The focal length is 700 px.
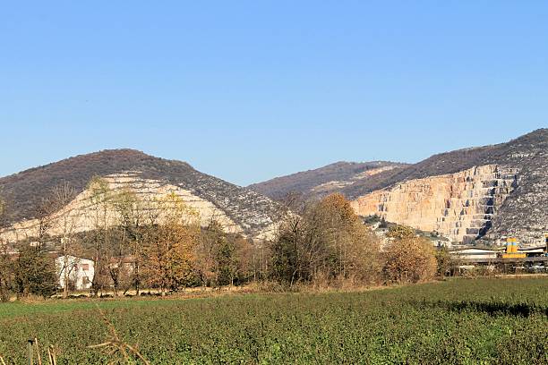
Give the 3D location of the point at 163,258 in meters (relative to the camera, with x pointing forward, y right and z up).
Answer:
(71.31, -11.34, -7.76)

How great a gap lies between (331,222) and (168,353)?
58.2 metres

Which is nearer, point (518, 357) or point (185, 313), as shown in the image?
point (518, 357)

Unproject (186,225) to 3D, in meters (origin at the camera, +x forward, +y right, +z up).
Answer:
(79.19, -9.94, -4.94)

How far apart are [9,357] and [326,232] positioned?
2207 inches

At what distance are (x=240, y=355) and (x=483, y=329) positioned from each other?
10.6 meters

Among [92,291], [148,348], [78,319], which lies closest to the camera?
[148,348]

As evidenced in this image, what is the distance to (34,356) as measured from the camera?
2180 centimetres

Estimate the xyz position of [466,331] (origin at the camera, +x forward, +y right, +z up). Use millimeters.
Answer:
(25406, 7049, -5446)

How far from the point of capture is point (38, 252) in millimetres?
67688

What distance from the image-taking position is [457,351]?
16.7 m

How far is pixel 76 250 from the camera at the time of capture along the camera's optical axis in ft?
254

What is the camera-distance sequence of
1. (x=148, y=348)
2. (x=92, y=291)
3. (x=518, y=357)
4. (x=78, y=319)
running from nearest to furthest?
1. (x=518, y=357)
2. (x=148, y=348)
3. (x=78, y=319)
4. (x=92, y=291)

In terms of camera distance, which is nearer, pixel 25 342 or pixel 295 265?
pixel 25 342

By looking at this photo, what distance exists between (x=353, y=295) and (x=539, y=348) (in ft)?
123

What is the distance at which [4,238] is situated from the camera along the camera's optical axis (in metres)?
72.9

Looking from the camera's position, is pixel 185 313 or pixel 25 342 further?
pixel 185 313

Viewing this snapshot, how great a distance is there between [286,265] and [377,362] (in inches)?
2229

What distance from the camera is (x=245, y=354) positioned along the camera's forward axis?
20906 mm

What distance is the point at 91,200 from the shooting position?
78.2 metres

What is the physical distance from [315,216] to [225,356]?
55151mm

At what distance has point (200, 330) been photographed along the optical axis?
28.1 metres

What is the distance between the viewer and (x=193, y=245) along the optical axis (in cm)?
7756
